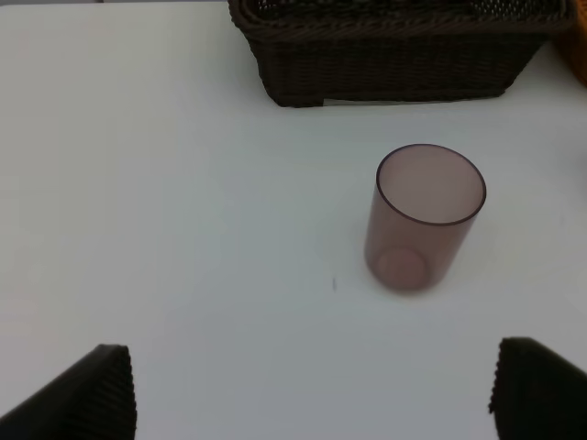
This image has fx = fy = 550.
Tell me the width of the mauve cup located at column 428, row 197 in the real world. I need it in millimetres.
About 63 millimetres, judging by the image.
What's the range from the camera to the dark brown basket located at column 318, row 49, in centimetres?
I'd say 46.7 centimetres.
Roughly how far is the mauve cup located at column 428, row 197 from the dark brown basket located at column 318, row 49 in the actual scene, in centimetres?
Roughly 16.5 centimetres in a straight line.
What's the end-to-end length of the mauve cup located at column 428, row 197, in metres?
That's around 0.103 metres.
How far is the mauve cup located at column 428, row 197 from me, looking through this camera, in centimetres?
The camera is 39.4 centimetres from the mauve cup located at column 428, row 197.
